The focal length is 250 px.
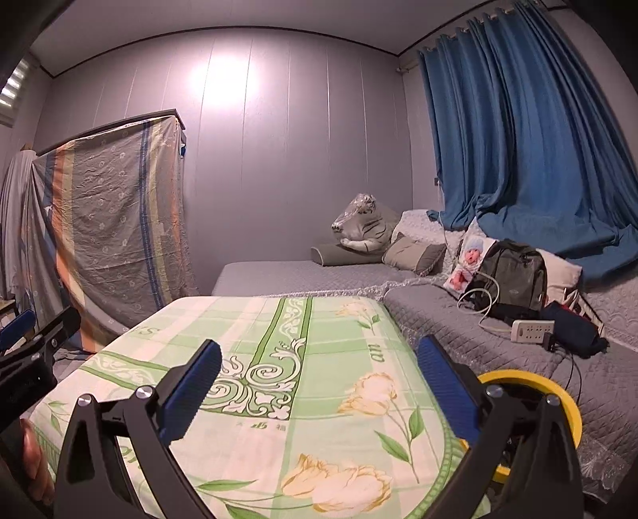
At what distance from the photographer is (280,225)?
2.112 m

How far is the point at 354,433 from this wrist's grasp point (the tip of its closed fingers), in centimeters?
21.1

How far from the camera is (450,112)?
159.3cm

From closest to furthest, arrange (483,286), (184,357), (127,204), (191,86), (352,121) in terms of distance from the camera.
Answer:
1. (184,357)
2. (483,286)
3. (127,204)
4. (191,86)
5. (352,121)

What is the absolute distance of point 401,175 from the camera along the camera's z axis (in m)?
2.406

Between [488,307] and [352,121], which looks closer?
[488,307]

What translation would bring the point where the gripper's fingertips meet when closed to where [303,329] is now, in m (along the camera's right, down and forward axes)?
(-0.039, 0.101, 0.444)

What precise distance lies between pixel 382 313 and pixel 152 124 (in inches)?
69.07

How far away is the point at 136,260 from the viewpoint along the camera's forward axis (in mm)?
1281

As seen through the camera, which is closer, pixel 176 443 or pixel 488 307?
pixel 176 443

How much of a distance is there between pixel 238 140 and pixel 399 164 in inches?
65.38

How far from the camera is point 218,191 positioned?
6.160ft

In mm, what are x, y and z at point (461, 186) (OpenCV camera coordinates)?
(1152, -691, 1661)

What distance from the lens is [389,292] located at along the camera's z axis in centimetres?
132.4

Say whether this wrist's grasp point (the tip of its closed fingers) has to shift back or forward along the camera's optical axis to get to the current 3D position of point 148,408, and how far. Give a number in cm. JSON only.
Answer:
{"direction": "back", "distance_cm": 7.4}

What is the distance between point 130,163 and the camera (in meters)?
1.136

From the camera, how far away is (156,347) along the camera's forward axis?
0.451 m

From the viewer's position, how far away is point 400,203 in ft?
8.080

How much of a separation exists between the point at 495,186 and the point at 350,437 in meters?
1.930

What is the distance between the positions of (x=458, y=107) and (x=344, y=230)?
59.74 inches

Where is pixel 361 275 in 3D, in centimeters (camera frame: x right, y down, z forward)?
(29.0, 2.5, 166.3)

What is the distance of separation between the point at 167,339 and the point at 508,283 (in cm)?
130.7

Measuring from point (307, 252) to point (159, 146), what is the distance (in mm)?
1539

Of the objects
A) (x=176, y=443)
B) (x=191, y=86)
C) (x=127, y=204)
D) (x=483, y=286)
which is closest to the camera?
(x=176, y=443)

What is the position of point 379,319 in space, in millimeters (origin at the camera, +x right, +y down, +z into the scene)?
(154, 124, 607)

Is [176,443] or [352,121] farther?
[352,121]

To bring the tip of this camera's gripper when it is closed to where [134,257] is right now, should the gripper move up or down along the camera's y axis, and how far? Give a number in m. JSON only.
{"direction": "up", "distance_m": 0.127}
